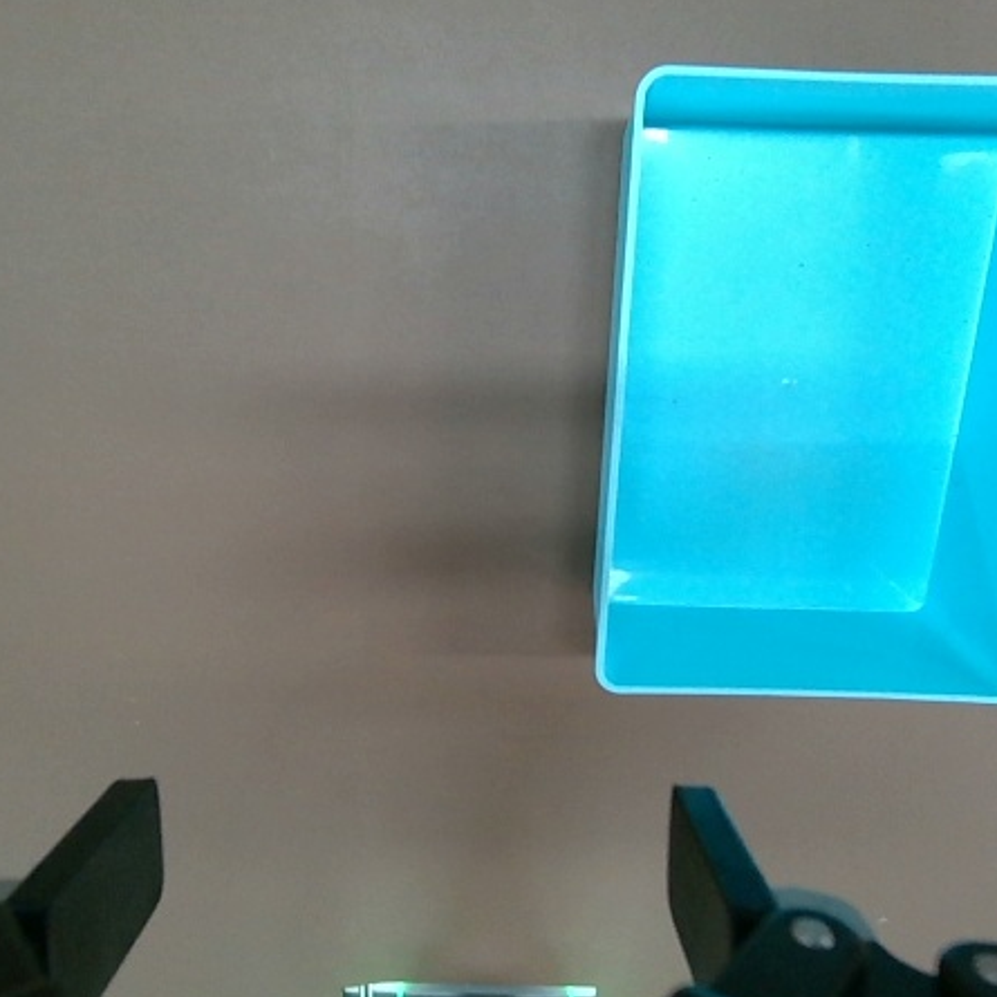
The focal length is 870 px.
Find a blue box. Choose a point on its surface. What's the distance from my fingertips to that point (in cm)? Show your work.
Where the fingertips would meet: at (423, 807), depth ≈ 16.4 cm
Blue box: at (870, 265), depth ≈ 51.4 cm
Ahead = object depth − fingertip depth = 51.4 − 16.4 = 35.0 cm
Right of the fingertips ≈ 24.3 cm
Down from the fingertips ≈ -19.5 cm
Total distance = √(ahead² + right² + down²) = √(35.0² + 24.3² + (-19.5)²) = 46.9 cm
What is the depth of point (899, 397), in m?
0.535
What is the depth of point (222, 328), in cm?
52.8
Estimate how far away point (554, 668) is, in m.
0.587
